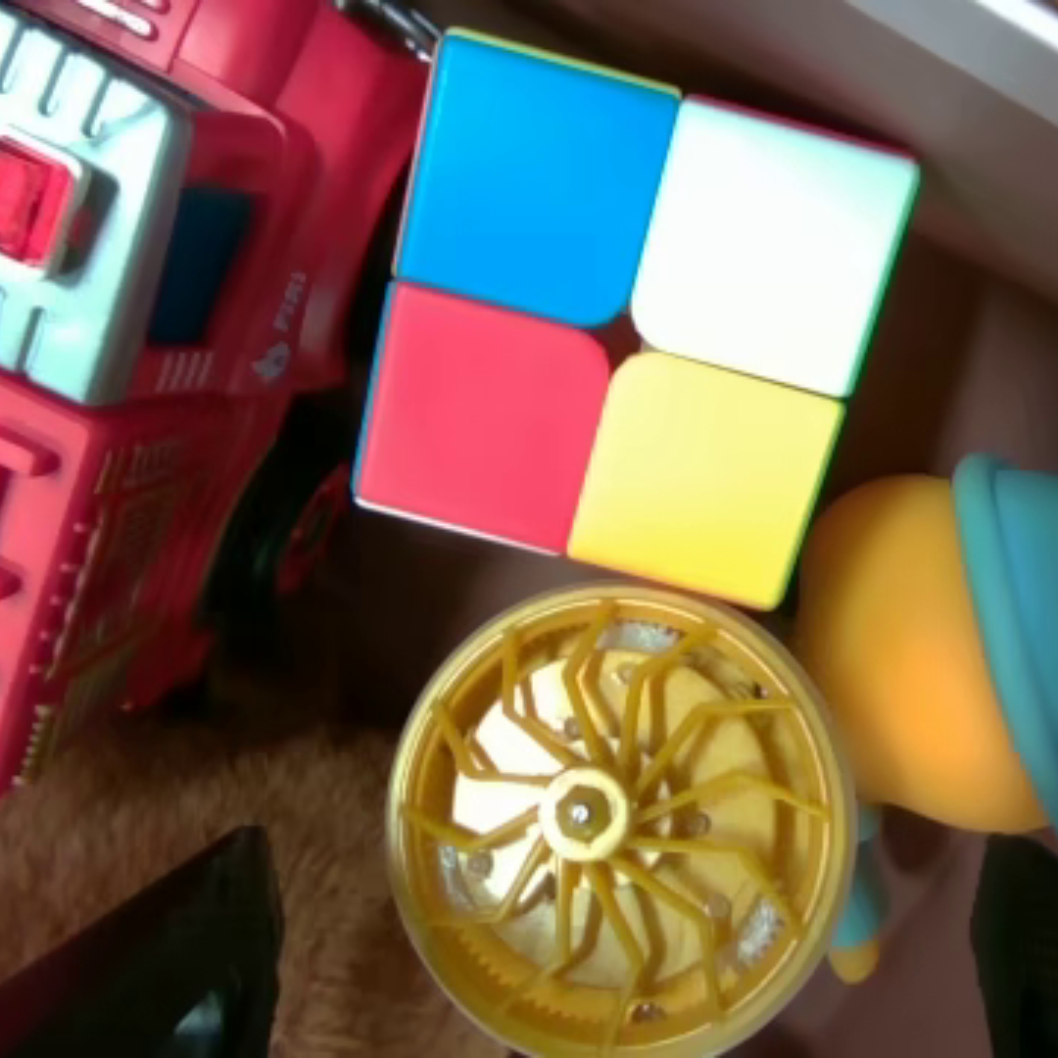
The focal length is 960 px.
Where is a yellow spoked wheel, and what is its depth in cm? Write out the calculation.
Pixel: (621, 789)
Edges: (389, 819), (853, 819)
Size in pixels = 853 - 389 = 464 px
Physical size ~ 5.1 cm
Distance = focal length * physical size / size in pixels = 960 * 5.1 / 464 = 10.6 cm
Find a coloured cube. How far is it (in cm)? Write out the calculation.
Pixel: (489, 380)
Edges: (451, 528), (505, 311)
Size in pixels = sqrt((505 - 451)**2 + (528 - 311)**2) = 224 px
Physical size ~ 2.4 cm
Distance = focal length * physical size / size in pixels = 960 * 2.4 / 224 = 10.3 cm
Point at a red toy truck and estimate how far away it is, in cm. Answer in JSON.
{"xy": [27, 465], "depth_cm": 8.7}
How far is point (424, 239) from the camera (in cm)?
9.7
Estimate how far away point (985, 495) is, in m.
0.118
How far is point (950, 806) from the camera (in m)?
0.122
